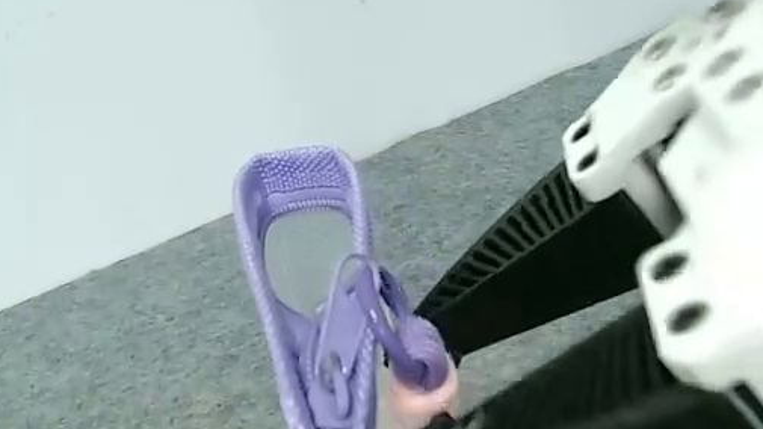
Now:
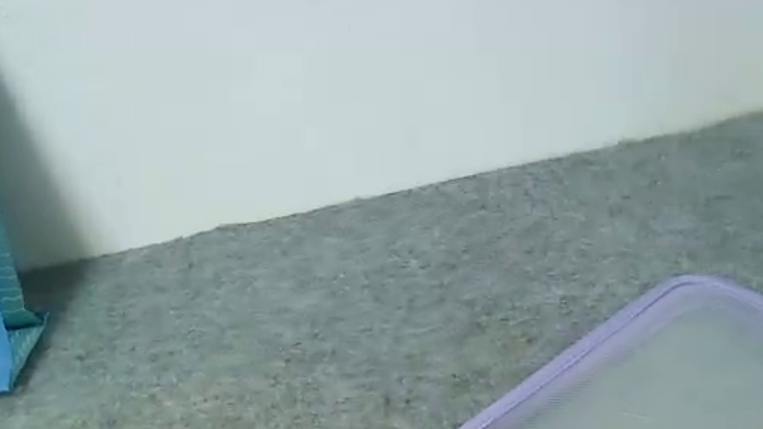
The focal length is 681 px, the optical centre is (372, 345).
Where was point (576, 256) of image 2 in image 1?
[300, 278]
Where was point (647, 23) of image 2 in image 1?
[307, 78]
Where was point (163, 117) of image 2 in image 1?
out of view
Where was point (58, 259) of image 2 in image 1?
out of view
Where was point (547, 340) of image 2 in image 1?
hidden
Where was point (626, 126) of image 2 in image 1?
hidden
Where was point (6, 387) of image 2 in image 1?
out of view
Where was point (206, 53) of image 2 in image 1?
out of view
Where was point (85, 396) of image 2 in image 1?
out of view
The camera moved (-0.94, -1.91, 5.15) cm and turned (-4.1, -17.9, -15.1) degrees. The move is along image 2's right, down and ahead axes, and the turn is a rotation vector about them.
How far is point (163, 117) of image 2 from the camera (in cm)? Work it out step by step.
In image 1: out of view, so can't triangulate
Depth by eye ≈ 47.9 cm
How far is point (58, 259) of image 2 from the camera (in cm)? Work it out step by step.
In image 1: out of view, so can't triangulate
Depth by eye ≈ 53.8 cm
